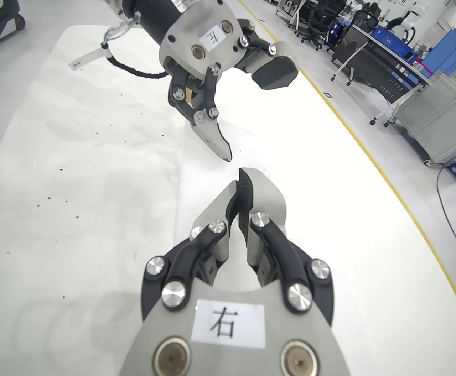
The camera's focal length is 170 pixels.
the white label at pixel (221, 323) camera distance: 0.050 m
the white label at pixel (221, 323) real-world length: 0.022 m
